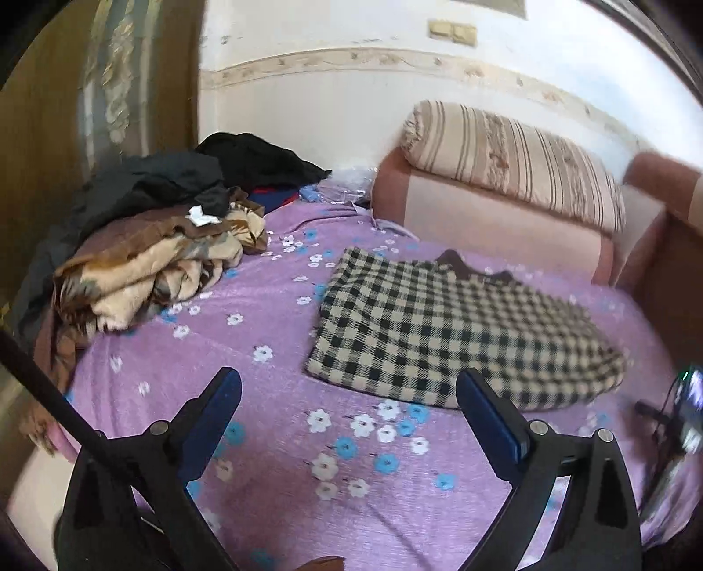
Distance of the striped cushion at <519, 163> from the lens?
I'd estimate 22.3 in.
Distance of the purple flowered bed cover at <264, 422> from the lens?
I'd estimate 9.5 in.
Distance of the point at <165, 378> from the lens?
I'd estimate 10.2 in.
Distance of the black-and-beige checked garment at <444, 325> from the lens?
I'd estimate 13.1 in.
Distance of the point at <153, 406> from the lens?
I'd estimate 8.8 in.
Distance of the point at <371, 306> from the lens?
I'd estimate 14.4 in.
